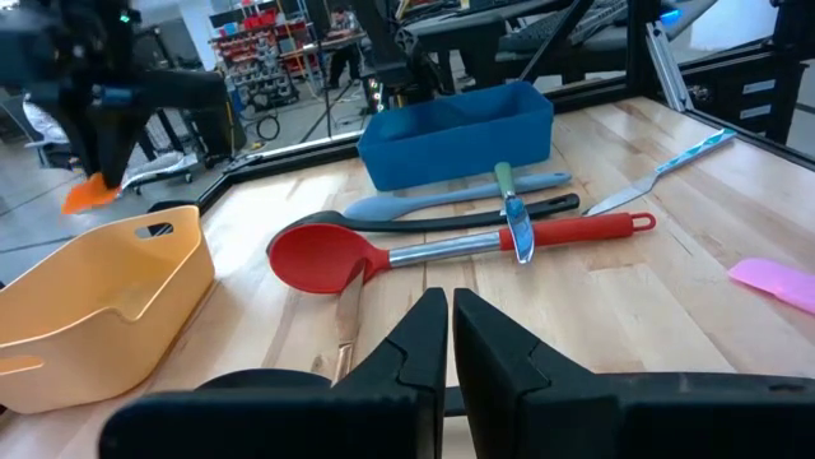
Distance the end effector must still advance to come level with the red spoon near (315, 253), in centimetres? Leave out the unit.
25.6
For alignment with the red spoon near (315, 253), is a left correction of the hand required?
Yes.
